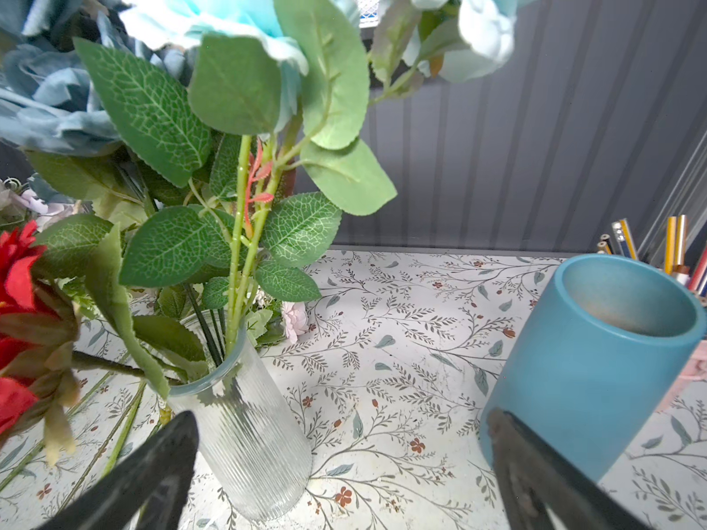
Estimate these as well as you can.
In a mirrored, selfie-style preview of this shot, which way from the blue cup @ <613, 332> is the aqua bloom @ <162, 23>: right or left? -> Right
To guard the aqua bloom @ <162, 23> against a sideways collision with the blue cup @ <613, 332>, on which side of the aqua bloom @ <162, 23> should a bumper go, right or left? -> Right
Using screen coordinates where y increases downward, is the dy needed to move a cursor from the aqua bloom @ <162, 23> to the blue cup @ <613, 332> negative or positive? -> Positive
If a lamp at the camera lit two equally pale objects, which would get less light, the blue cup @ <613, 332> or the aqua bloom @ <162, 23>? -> The blue cup
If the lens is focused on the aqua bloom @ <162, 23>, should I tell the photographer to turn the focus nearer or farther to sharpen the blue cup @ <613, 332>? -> Farther
